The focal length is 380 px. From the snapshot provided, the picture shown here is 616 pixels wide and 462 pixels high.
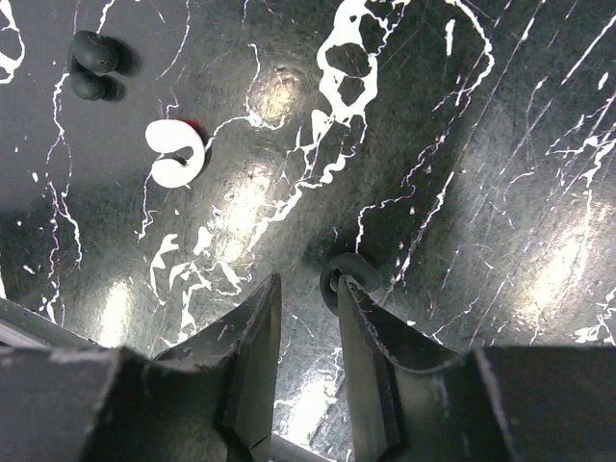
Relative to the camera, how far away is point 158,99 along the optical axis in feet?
0.524

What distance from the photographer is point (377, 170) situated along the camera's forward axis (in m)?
0.148

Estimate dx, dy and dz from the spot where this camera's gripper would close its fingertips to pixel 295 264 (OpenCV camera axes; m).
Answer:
(-0.006, -0.006, 0.018)

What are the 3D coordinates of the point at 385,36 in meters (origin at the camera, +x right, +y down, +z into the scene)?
(0.026, -0.071, 0.134)

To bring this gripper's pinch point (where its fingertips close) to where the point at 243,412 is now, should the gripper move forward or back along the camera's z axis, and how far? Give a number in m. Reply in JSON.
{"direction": "back", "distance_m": 0.077}

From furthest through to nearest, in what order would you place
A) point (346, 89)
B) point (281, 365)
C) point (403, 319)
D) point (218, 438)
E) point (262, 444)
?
point (281, 365) → point (403, 319) → point (346, 89) → point (262, 444) → point (218, 438)

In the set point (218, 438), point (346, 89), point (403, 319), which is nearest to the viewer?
point (218, 438)

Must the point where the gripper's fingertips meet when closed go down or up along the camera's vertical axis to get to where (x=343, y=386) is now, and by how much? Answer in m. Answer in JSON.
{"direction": "down", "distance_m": 0.053}

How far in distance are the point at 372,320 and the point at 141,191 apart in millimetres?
130

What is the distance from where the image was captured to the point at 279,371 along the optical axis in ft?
0.612

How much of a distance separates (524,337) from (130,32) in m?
0.206

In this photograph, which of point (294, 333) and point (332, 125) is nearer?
point (332, 125)

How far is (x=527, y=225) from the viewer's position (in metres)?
0.141

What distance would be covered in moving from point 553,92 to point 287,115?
0.312 feet

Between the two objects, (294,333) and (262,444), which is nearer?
(262,444)

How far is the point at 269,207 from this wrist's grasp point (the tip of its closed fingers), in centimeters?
3.8

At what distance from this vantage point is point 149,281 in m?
0.189

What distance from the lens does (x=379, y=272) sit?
160 millimetres

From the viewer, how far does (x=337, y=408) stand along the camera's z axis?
0.185 m

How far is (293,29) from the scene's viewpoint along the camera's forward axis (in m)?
0.140

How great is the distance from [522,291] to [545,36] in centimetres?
9.2

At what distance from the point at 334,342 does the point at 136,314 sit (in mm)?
105

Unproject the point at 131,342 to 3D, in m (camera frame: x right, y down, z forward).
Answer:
(-0.098, 0.058, 0.203)

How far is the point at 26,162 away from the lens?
0.605ft

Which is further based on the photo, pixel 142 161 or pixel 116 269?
pixel 116 269

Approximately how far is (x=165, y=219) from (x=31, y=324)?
0.124 metres

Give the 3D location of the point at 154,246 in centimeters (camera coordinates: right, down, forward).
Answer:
(-7.6, 0.6, 18.2)
